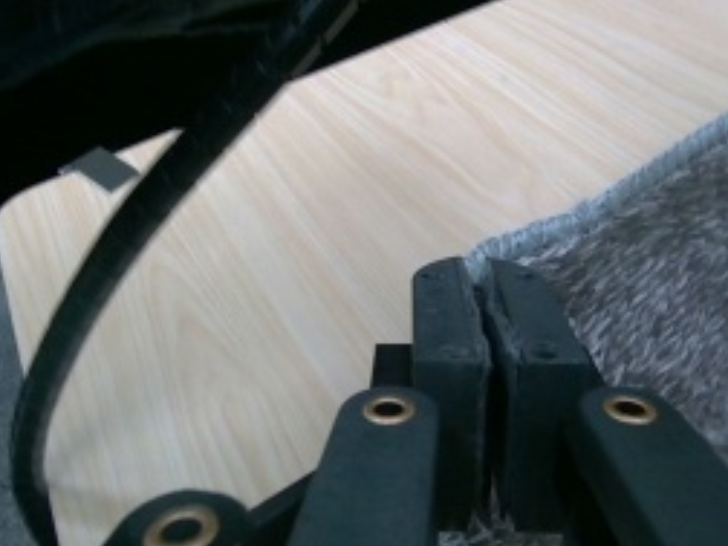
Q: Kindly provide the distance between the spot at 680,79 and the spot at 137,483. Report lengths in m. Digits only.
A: 0.355
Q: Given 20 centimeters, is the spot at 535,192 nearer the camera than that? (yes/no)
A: No.
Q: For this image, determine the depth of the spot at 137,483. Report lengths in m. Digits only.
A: 0.241
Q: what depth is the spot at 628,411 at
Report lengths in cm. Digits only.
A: 7.0
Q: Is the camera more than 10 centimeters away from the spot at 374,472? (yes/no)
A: No.
